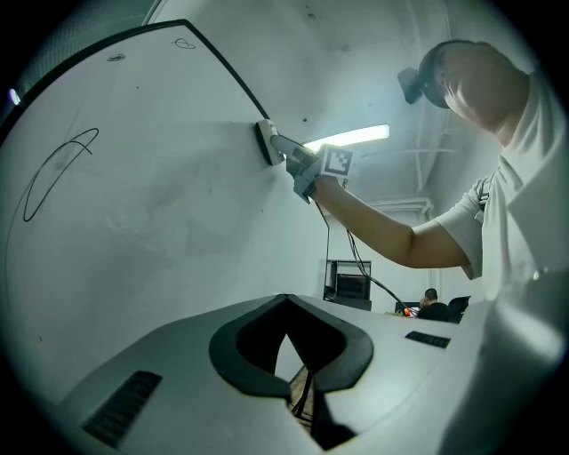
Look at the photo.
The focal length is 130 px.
[request] Taking depth into account, what's the distance between the spot at pixel (x=321, y=163) and the spot at pixel (x=167, y=173)? (Unit: inches) Leave out the unit.
[reply] 10.6
[request] Which is more close to camera, the spot at pixel (x=378, y=147) or the spot at pixel (x=189, y=205)?
[reply] spot at pixel (x=189, y=205)
[request] What's the range from the camera to the spot at pixel (x=167, y=173)? (Unit: inches) Leave out the unit.
[reply] 5.0
[request] The spot at pixel (x=387, y=303) to the spot at pixel (x=345, y=125), how far? (Unit: inches) Leave out the unit.
[reply] 124.8
[request] distance camera the spot at pixel (x=321, y=163)
(Unit: inches) Leave out the unit.
[reply] 10.3
[request] The spot at pixel (x=387, y=303) is how far from the camera? (Unit: inches) Leave out the unit.
[reply] 74.6
[request] The spot at pixel (x=345, y=125): less than 34in from camera?
[reply] No.
